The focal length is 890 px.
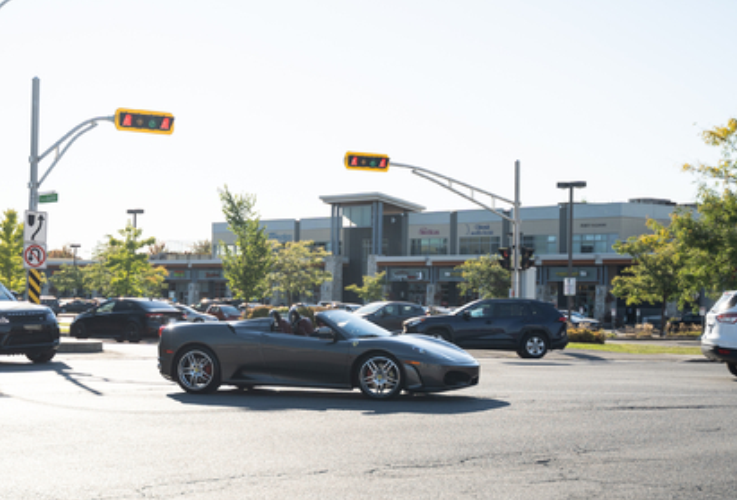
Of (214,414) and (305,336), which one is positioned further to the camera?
(305,336)

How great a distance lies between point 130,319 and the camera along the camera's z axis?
95.4ft

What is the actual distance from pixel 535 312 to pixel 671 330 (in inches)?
1034

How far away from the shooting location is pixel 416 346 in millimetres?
11916

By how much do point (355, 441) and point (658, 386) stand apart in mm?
7686

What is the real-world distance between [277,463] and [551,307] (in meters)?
18.1

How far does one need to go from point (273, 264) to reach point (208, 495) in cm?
5518

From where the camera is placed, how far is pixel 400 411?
10.7 meters

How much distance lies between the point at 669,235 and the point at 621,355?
1898 centimetres

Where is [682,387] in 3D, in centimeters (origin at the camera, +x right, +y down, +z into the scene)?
(494, 218, 1414)

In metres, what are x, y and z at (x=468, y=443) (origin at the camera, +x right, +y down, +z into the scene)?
(0.94, 1.82, 8.34)

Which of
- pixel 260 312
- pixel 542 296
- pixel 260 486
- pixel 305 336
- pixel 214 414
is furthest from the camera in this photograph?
pixel 542 296

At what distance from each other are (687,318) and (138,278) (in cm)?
3511

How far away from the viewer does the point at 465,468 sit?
23.3 ft

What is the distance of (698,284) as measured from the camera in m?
35.4

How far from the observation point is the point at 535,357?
23949 mm

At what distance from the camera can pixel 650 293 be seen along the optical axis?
52167mm

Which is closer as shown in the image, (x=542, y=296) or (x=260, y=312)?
(x=260, y=312)

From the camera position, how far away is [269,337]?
40.1 feet

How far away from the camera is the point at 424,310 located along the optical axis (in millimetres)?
32585

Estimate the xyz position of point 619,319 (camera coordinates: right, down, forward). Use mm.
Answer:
(19541, 5482, 69885)

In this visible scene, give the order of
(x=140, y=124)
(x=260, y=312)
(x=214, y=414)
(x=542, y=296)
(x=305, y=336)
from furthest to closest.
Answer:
(x=542, y=296), (x=260, y=312), (x=140, y=124), (x=305, y=336), (x=214, y=414)

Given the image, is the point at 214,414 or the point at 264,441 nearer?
the point at 264,441
